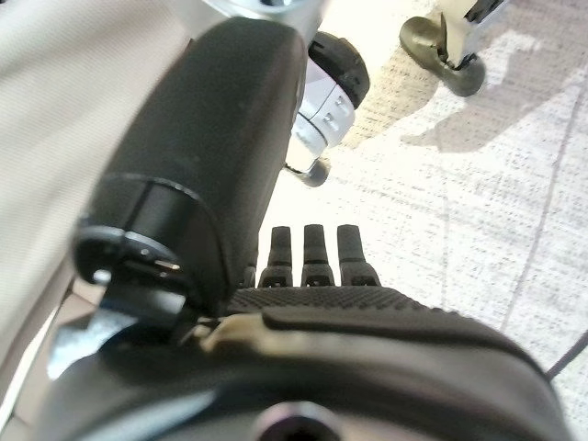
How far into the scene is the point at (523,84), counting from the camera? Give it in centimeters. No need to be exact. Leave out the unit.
49
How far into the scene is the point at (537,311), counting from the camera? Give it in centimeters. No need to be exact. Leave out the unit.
45
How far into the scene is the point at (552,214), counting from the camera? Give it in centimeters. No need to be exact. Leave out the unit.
46
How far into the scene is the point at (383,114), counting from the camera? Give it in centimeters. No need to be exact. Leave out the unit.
55
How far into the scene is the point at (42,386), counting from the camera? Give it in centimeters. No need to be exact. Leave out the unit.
44
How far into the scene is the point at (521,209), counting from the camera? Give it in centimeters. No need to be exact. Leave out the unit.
47
